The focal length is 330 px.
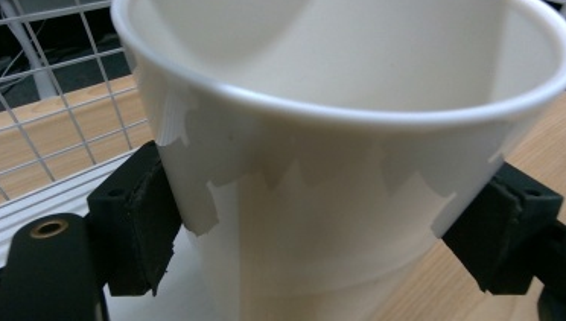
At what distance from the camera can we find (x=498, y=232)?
77mm

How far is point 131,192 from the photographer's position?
0.073 meters

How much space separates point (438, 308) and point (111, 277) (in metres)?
0.163

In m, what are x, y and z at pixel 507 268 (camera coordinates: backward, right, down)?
(-0.078, 0.053, 0.026)

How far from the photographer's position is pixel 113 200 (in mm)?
70

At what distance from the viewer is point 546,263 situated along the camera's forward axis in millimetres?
73

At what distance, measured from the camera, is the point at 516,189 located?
0.075 meters

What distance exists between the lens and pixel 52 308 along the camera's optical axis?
51 mm

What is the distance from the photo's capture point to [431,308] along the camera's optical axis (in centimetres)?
17.2

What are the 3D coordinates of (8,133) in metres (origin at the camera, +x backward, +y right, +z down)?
(-0.263, -0.221, -0.022)

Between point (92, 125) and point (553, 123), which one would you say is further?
point (553, 123)

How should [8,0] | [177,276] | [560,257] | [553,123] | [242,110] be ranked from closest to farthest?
[242,110]
[560,257]
[177,276]
[553,123]
[8,0]

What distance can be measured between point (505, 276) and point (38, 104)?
36.2 centimetres

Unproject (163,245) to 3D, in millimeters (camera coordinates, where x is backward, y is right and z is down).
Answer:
(-83, -30, 22)

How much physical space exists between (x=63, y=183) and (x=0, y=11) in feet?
5.288

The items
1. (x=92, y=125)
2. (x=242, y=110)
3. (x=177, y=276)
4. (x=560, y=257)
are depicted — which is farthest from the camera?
(x=92, y=125)

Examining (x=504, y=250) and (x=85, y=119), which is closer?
(x=504, y=250)

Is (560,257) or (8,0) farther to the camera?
(8,0)

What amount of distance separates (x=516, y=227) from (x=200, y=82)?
7.4cm

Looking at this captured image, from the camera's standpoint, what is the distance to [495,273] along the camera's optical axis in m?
0.078

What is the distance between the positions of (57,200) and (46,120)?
0.364ft

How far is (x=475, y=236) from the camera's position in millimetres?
83

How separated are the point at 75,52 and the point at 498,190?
82.06 inches
